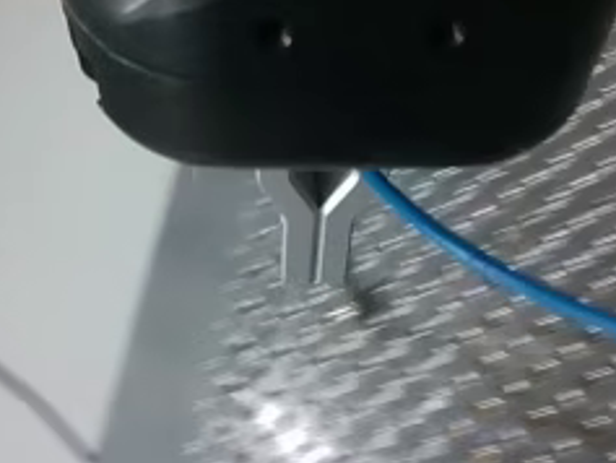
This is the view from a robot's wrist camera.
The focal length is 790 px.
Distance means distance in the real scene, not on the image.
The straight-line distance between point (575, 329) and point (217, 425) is 16.1 centimeters.
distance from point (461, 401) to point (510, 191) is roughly 10.1 centimeters
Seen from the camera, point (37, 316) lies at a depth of 40.7 centimeters.
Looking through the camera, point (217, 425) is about 35.8 centimeters away.
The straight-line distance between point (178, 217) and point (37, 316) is 9.0 centimeters.
